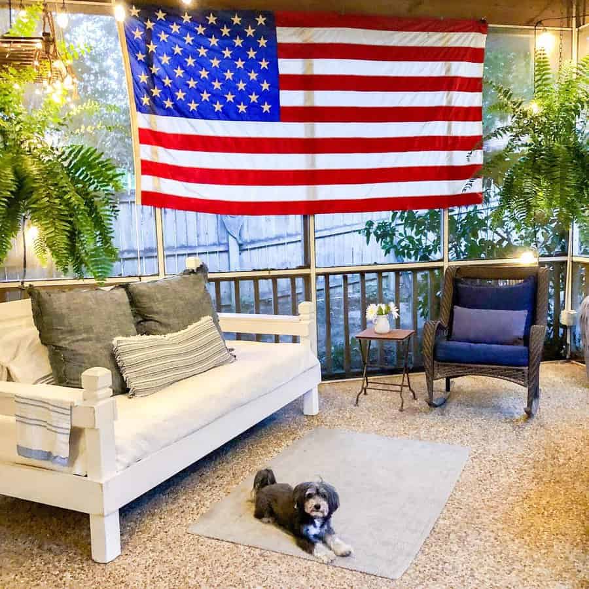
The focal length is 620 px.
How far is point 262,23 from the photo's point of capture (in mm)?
4270

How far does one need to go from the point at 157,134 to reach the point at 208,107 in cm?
40

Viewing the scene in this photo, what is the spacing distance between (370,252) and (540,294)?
1.32m

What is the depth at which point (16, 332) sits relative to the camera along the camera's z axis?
2.92m

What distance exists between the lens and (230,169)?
170 inches

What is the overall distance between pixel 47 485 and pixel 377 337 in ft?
7.59

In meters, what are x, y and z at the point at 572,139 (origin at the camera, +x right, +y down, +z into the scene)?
(1.84, -1.03, 4.11)

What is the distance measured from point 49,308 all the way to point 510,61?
397cm

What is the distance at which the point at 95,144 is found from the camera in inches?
165

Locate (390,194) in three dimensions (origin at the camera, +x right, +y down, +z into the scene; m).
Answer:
(0.71, -0.75, 4.62)

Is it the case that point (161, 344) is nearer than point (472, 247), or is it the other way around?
point (161, 344)

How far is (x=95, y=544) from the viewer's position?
2334 mm

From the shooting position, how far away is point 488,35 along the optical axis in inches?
190

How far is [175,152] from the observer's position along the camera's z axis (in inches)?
165

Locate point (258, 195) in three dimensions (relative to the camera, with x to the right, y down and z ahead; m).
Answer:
(-0.26, -0.70, 4.39)

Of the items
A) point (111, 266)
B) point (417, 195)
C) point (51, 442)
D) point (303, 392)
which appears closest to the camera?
point (51, 442)

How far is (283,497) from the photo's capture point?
8.34ft

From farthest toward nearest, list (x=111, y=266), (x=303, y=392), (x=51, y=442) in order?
(x=303, y=392)
(x=111, y=266)
(x=51, y=442)

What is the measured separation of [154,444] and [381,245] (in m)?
2.81

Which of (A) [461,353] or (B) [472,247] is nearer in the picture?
(A) [461,353]

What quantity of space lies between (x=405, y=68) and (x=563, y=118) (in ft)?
3.85

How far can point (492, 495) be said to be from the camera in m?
2.80
